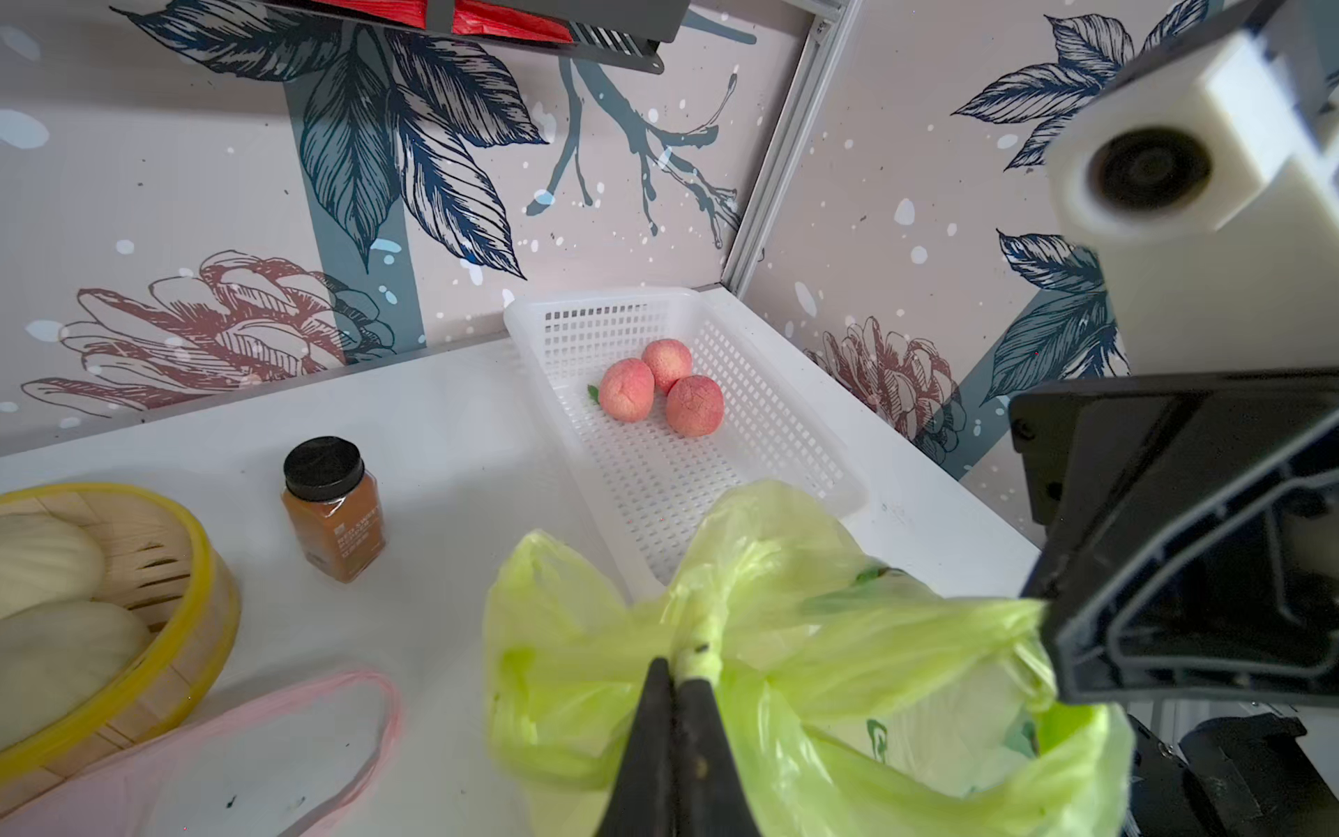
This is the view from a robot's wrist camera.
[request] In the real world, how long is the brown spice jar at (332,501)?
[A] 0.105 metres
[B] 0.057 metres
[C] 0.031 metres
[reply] A
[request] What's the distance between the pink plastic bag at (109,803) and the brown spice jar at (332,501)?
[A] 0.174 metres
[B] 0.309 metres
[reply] A
